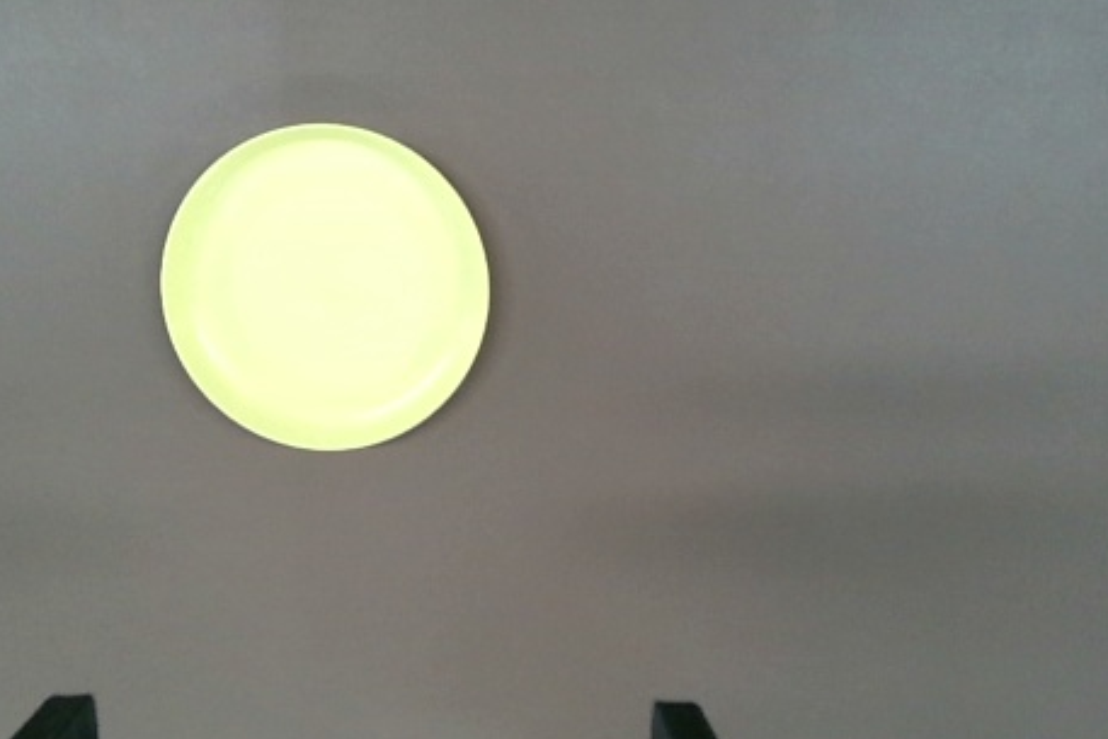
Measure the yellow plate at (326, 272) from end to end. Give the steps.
Physical span ≈ 18.4 cm
Edge pixels: (207, 170), (441, 403)
Apparent span = √((441 − 207)² + (403 − 170)²) = 330 px
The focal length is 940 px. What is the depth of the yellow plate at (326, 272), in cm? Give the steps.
Distance from the camera = focal length × physical span ÷ apparent span = 940 × 18.4 ÷ 330 = 52.4 cm
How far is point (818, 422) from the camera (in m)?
0.551
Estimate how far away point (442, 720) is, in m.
0.596
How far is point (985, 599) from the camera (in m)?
0.571
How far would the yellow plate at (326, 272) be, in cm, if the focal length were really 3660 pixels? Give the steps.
Distance from the camera = focal length × physical span ÷ apparent span = 3660 × 18.4 ÷ 330 = 204.1 cm
